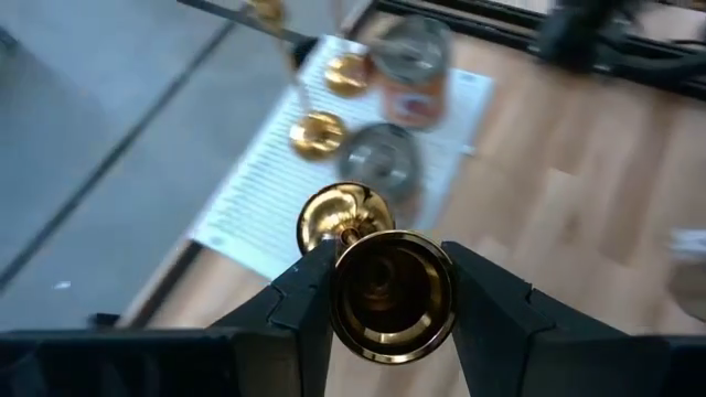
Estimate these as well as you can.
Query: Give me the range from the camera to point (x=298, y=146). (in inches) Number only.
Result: 16.4
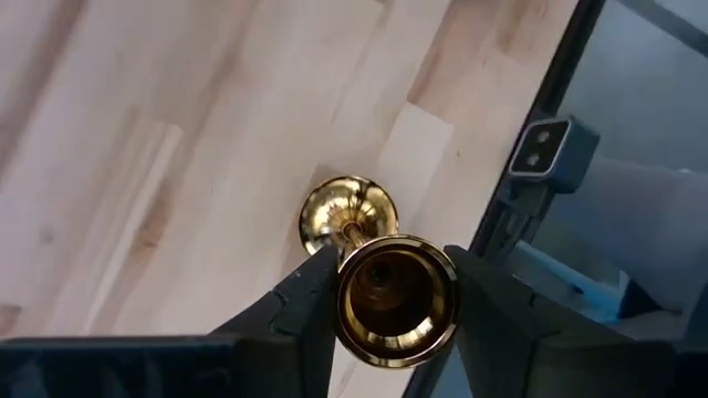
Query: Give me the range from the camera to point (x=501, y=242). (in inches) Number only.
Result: 10.7
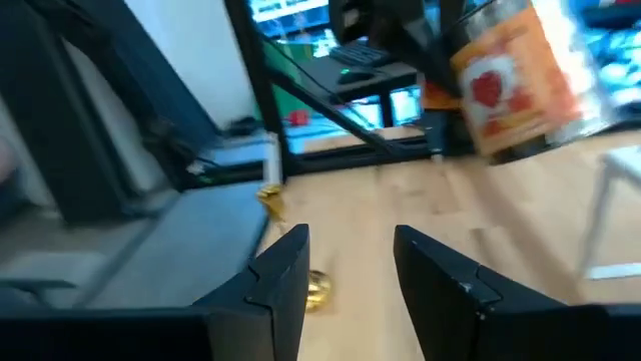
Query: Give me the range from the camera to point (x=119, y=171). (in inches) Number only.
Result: 94.6
